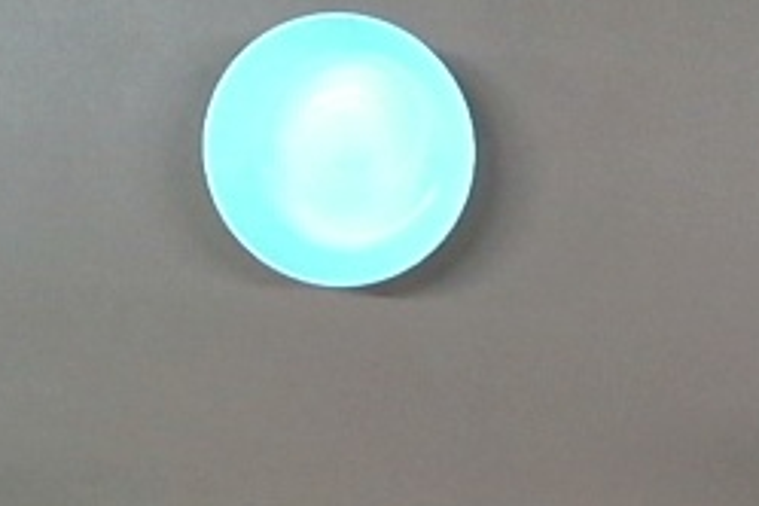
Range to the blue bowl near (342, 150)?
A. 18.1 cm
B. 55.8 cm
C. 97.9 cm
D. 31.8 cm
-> B.
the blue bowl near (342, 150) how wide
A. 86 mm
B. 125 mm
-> B.
